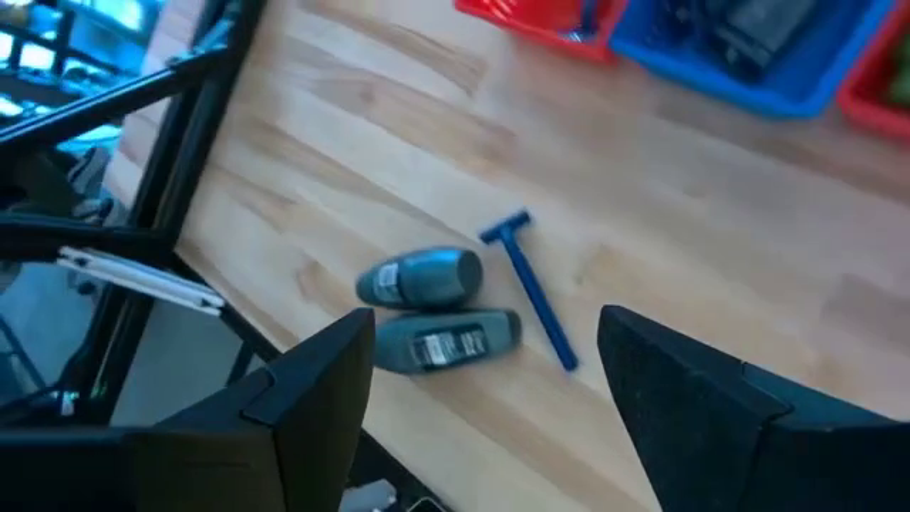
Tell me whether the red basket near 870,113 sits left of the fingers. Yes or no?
no
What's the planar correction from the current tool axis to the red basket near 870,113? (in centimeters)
17.6 cm to the right, 4.3 cm up.
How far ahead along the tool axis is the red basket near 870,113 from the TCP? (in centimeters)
About 11.8 cm.
